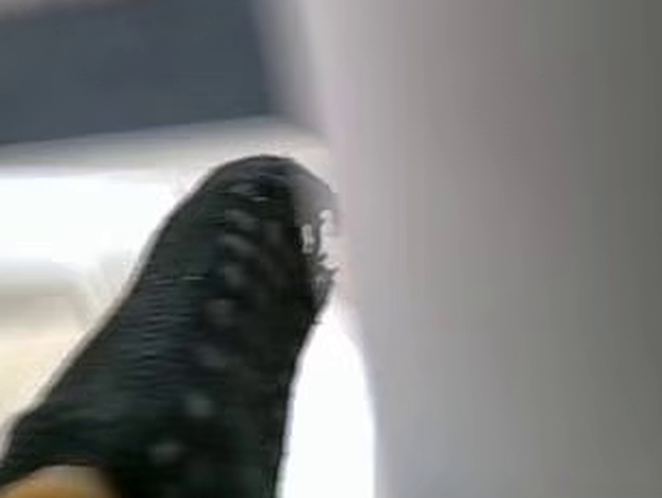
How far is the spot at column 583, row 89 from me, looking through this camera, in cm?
Approx. 4.9 centimetres
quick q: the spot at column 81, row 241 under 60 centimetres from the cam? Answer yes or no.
Yes
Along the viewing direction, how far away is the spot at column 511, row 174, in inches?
Approx. 2.1 inches
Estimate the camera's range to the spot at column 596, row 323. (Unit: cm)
Approx. 5.7 centimetres
